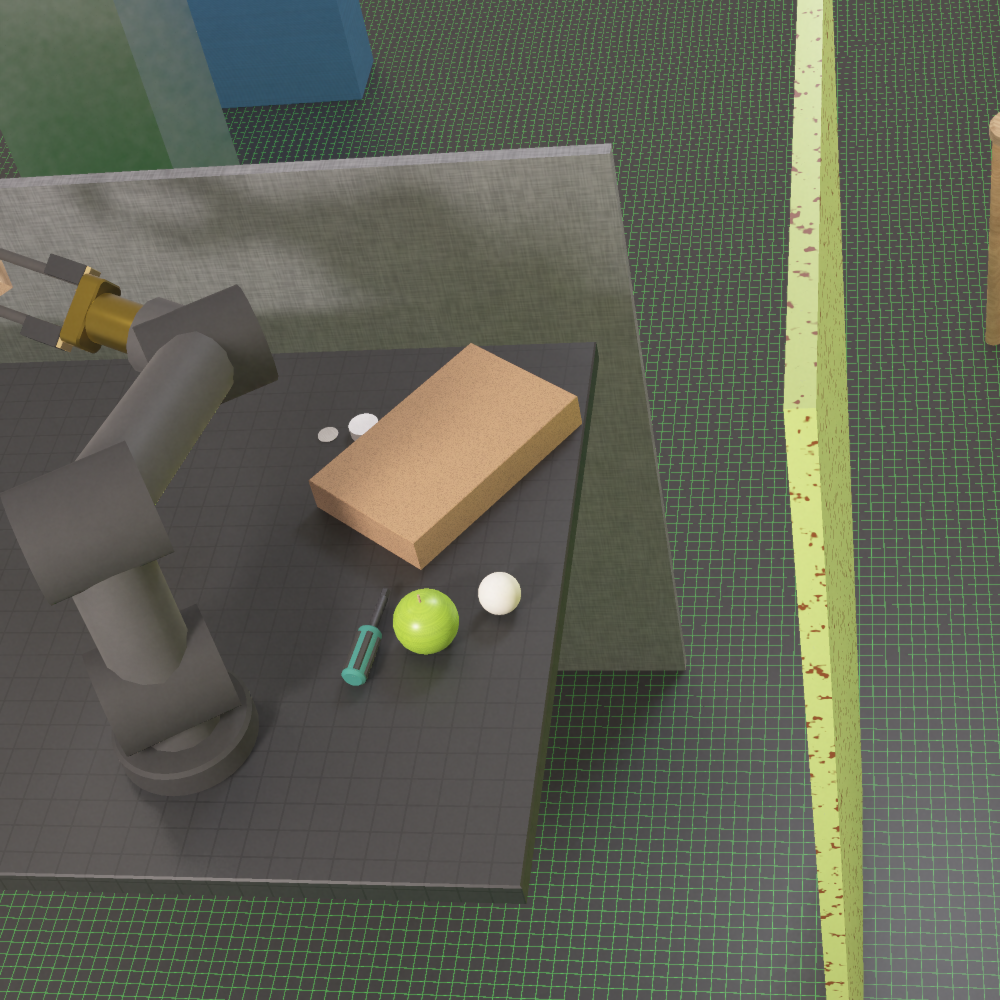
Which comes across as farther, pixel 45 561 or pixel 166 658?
pixel 166 658

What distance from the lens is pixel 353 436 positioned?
2056 mm

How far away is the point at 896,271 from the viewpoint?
344.3 cm

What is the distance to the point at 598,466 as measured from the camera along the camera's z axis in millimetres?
2570

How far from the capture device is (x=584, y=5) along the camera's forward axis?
4246 mm

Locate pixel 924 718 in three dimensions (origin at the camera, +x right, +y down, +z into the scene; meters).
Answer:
(0.633, 0.326, 2.750)

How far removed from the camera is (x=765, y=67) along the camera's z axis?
3.96m

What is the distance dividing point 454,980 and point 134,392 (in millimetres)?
1175

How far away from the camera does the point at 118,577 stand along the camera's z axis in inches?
63.16

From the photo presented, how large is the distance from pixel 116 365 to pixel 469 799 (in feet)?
2.64

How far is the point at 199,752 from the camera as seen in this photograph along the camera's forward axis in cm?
175.0

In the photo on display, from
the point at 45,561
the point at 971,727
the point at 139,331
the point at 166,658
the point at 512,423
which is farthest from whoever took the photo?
the point at 971,727

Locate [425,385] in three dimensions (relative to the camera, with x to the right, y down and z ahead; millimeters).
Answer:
(-82, -127, 2043)

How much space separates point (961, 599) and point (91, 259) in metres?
1.43

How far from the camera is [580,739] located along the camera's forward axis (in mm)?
2826

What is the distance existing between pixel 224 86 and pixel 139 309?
7.749 feet
